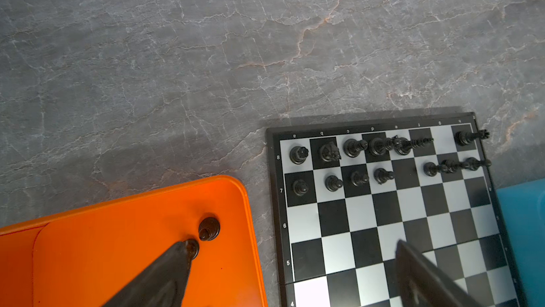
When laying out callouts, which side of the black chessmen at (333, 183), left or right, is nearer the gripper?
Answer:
Left
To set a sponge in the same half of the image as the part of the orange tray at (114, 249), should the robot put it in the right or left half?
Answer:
Left
